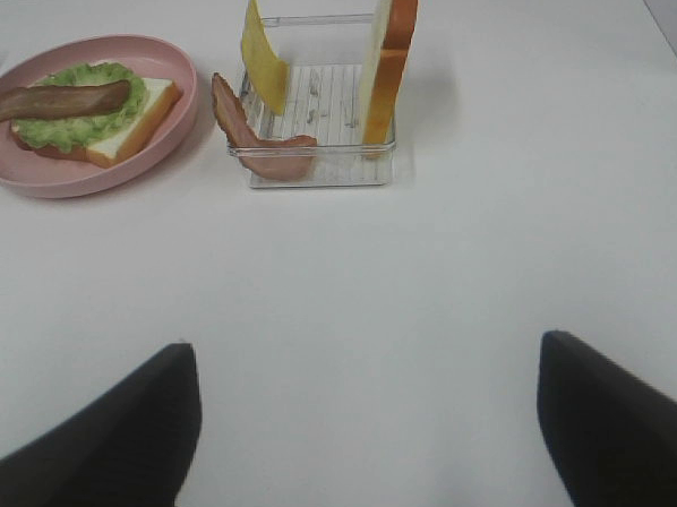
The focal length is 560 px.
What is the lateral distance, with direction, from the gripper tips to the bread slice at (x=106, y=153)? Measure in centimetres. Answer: 20.7 cm to the left
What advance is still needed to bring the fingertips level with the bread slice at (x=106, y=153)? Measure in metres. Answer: roughly 0.374 m
